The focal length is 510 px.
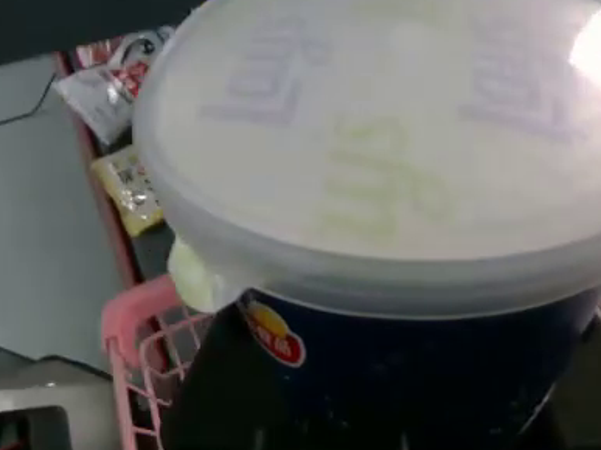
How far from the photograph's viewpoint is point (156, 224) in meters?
0.642

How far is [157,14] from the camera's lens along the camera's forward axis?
0.796 ft

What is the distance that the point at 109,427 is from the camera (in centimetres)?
82.8

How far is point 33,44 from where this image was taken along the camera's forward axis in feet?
0.759
